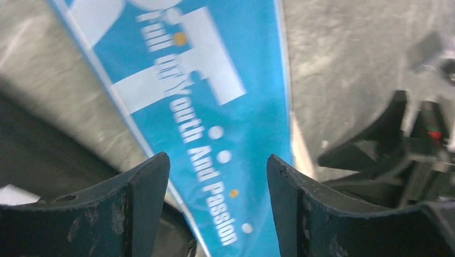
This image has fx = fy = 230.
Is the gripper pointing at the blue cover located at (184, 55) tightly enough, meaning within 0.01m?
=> no
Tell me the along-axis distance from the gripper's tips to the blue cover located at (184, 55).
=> Close to 90mm.
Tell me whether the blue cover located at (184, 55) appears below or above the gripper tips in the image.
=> In the image, the blue cover located at (184, 55) is above the gripper tips.
